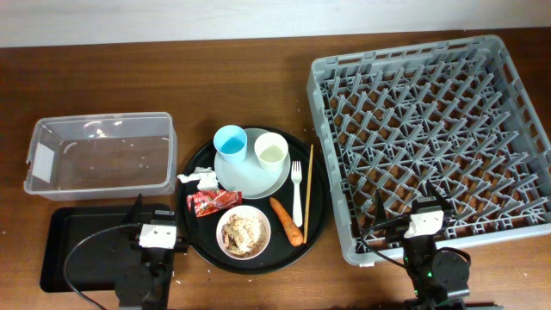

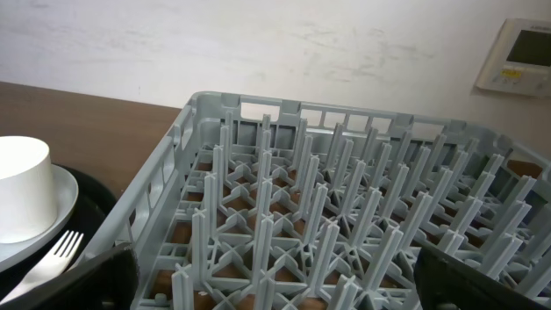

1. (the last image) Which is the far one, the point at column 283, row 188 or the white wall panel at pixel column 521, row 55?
The white wall panel at pixel column 521, row 55 is farther.
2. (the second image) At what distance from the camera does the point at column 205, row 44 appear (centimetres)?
It's roughly 56.0 cm from the lens.
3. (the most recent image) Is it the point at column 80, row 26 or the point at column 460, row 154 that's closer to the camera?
Should be the point at column 460, row 154.
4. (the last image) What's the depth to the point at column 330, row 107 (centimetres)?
Estimated at 45.5 cm.
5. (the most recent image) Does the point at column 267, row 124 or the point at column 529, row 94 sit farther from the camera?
The point at column 529, row 94 is farther.
